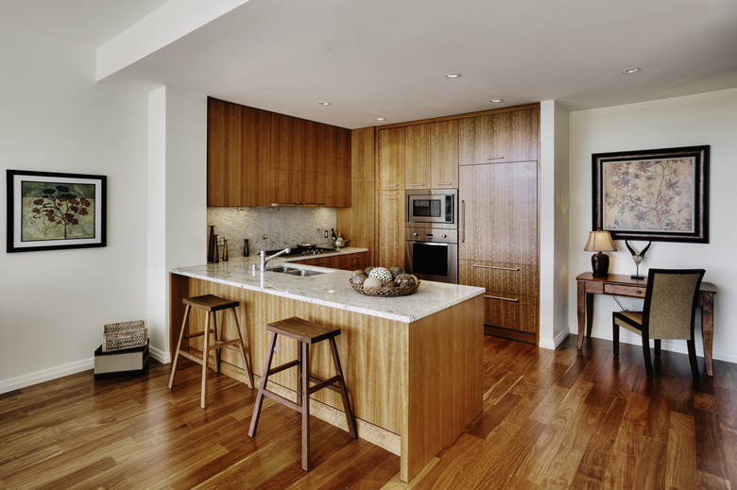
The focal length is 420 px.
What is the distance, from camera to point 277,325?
2.54 meters

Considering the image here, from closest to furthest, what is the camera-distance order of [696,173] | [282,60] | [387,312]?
[387,312] < [282,60] < [696,173]

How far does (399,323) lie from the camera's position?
2.27 metres

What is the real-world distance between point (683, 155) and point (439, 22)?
3110 mm

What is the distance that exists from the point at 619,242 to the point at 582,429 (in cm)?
252

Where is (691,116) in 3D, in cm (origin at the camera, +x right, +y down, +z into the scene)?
(310, -123, 403)

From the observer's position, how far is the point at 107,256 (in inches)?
146

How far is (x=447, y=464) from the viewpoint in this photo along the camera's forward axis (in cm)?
229

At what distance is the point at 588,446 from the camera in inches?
97.2

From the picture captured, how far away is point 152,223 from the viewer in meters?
3.88

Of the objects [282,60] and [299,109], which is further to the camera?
[299,109]

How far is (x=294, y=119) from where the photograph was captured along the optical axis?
493 cm

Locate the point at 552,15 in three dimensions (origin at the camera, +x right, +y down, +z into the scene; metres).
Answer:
(1.05, -1.31, 2.40)

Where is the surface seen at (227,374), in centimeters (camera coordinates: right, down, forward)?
(-119, 109, 352)

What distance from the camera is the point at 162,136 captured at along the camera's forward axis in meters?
3.71

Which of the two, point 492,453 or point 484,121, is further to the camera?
point 484,121

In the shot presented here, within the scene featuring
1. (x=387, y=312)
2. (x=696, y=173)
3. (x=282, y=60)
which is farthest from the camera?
(x=696, y=173)

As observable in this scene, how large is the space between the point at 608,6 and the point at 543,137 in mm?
1977

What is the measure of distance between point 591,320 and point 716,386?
136cm

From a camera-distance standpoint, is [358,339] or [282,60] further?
[282,60]

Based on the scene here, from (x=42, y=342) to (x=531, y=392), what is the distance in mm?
3890

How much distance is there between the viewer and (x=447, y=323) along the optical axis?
8.16ft

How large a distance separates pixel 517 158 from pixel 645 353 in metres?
2.17
